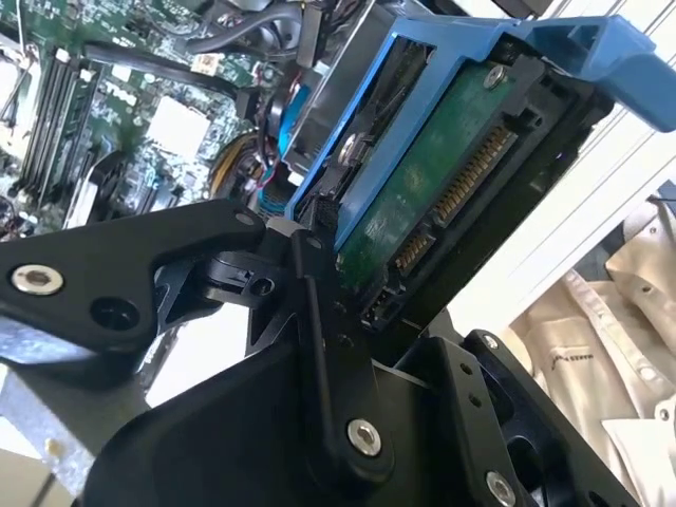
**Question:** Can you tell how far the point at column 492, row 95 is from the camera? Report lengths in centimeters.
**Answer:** 9.1 cm

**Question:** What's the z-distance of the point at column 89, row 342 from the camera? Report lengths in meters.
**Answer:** 0.059 m

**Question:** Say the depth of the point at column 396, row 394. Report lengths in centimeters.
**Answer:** 8.5 cm

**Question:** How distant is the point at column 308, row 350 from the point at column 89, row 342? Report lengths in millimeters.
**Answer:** 36 mm

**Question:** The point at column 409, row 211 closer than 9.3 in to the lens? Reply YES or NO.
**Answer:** YES

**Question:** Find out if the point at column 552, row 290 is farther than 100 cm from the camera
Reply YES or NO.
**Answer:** NO

